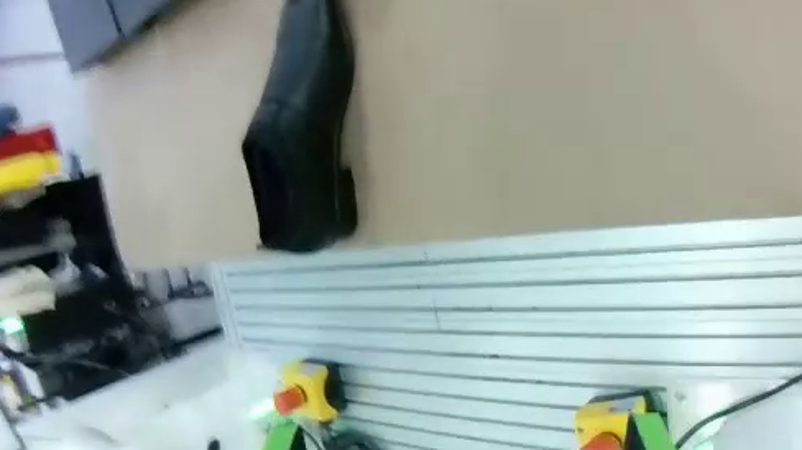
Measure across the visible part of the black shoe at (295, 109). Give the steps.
True size ~ 8.4 cm
Endpoints: (257, 110), (346, 108)
Size in the image = sqrt((346 - 257)**2 + (110 - 108)**2) = 89 px
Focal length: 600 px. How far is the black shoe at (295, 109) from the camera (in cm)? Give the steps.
Distance = focal length * true size / size in the image = 600 * 8.4 / 89 = 56.6 cm
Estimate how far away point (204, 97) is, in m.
0.692
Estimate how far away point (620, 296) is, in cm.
59.8
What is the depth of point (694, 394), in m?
0.570
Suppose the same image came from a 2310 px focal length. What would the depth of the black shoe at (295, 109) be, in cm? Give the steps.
Distance = focal length * true size / size in the image = 2310 * 8.4 / 89 = 218.0 cm
